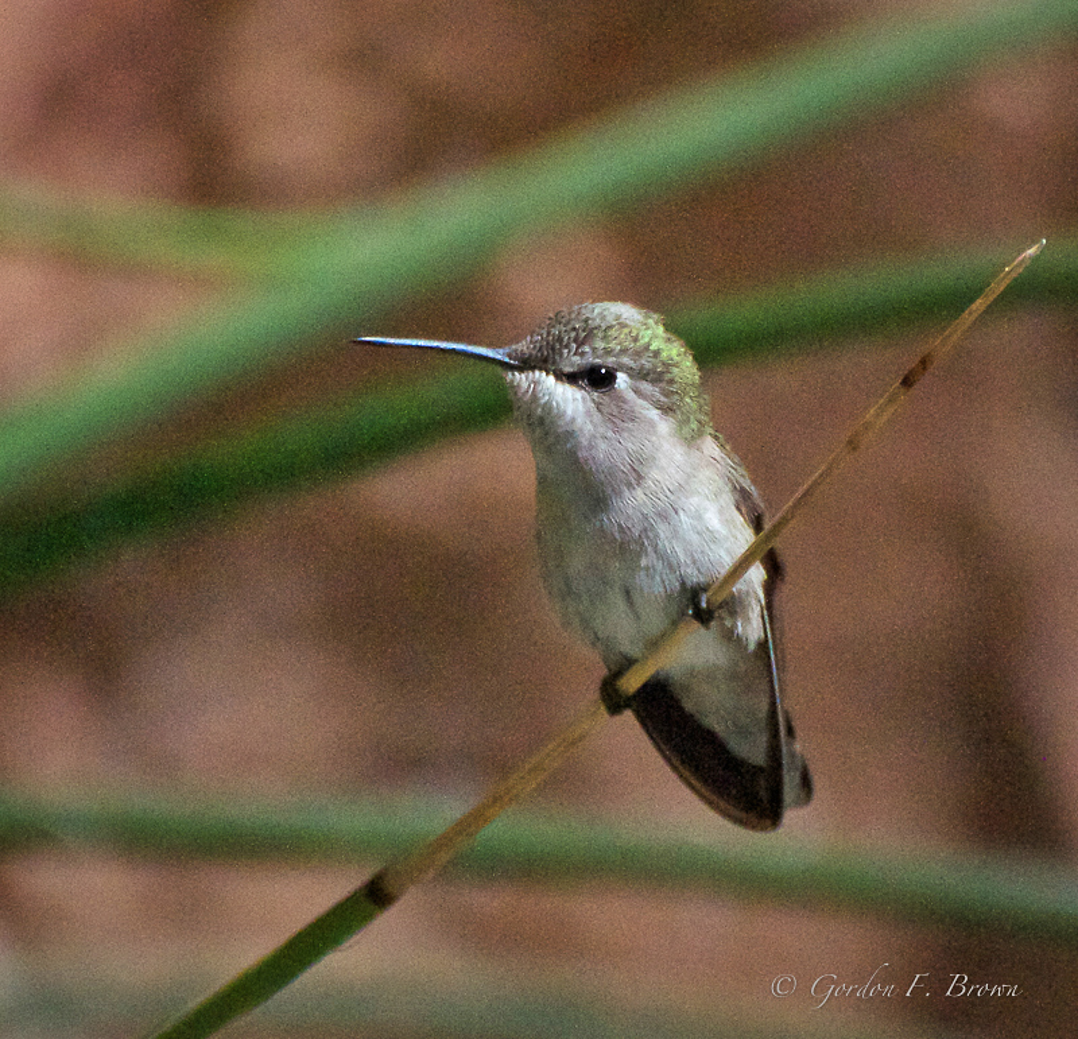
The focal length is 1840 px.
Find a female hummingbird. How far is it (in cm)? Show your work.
Location: (652, 546)
Edges: (559, 311), (770, 829)
Span in the image = √((770 − 559)² + (829 − 311)²) = 559 px
True span ≈ 6.6 cm
Distance = focal length × true span / span in the image = 1840 × 6.6 / 559 = 21.7 cm
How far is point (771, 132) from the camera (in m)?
0.187
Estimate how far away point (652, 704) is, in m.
0.258
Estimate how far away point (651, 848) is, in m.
0.221
